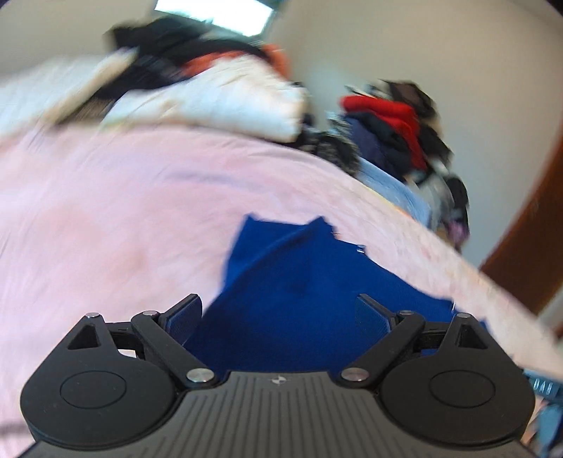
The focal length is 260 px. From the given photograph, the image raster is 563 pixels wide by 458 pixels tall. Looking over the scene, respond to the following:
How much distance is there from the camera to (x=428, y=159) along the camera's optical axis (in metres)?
1.53

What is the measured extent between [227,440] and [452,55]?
253.4 centimetres

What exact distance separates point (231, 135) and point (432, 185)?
1.54 m

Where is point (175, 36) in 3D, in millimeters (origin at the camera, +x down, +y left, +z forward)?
(-637, 330, 623)

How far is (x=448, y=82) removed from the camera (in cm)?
155.4

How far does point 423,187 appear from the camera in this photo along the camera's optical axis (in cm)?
156.9

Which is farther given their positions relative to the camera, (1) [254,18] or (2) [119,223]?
(1) [254,18]

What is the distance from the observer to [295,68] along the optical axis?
2367 millimetres

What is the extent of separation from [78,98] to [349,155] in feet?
2.33

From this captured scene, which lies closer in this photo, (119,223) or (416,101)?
(119,223)

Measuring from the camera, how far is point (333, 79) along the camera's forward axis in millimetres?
2169

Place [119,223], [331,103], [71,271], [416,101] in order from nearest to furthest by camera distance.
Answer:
[71,271], [119,223], [416,101], [331,103]

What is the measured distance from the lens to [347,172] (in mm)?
658

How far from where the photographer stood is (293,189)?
0.42 m

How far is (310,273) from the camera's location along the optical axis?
0.881ft

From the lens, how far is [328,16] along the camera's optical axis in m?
1.96

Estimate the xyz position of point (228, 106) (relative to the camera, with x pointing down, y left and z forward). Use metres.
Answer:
(-0.284, 0.109, 0.533)

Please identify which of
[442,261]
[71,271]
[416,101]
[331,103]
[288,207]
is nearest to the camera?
[71,271]

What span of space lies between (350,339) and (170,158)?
0.35 metres

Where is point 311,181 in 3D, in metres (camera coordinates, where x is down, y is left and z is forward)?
(-0.097, -0.063, 0.483)

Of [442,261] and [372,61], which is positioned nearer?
[442,261]

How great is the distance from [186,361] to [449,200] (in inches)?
75.33

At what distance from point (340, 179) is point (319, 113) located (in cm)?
211.1
